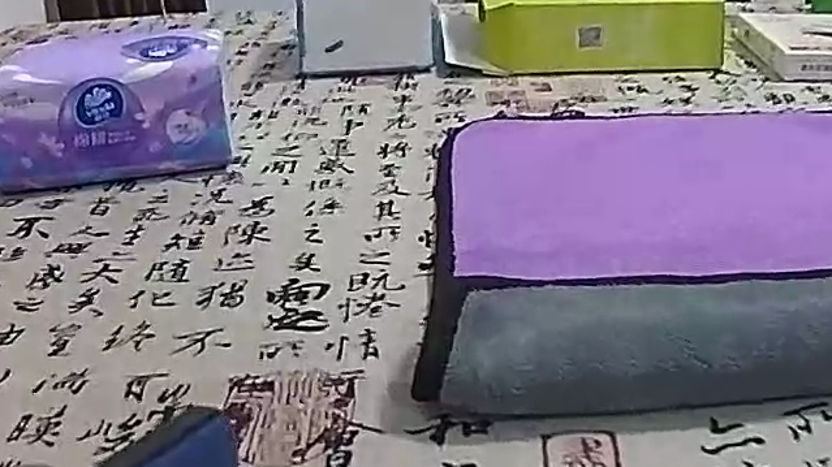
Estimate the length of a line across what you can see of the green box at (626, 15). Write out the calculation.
Actual span ≈ 17.6 cm
Edge pixels: (476, 19), (726, 14)
Span in pixels = √((726 - 476)² + (19 - 14)²) = 250 px
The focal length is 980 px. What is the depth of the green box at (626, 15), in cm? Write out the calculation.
Depth = focal length · actual span / span in pixels = 980 · 17.6 / 250 = 69.0 cm
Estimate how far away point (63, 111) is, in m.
0.450
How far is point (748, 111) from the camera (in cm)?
57.4
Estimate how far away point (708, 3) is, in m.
0.670
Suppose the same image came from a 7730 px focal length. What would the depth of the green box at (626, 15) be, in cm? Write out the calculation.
Depth = focal length · actual span / span in pixels = 7730 · 17.6 / 250 = 544.2 cm
